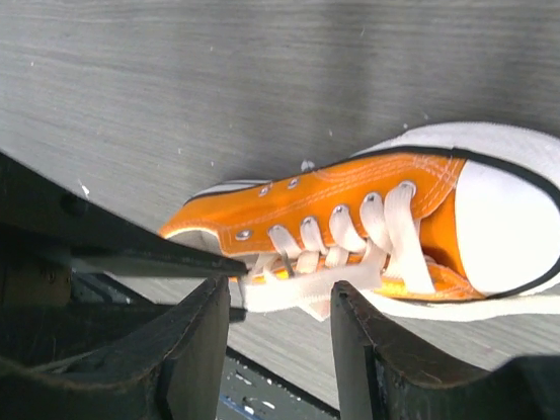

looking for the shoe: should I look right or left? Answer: right
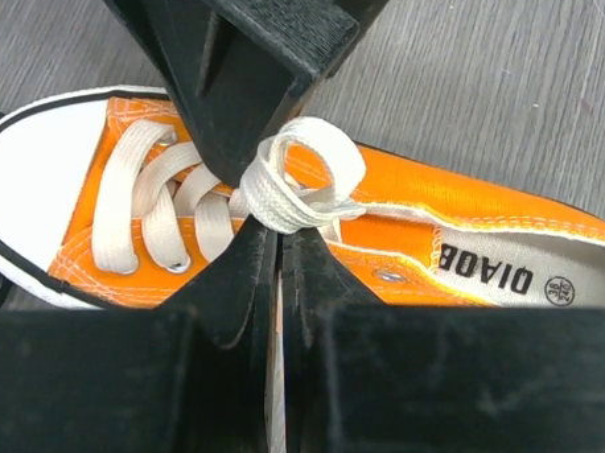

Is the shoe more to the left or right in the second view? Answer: left
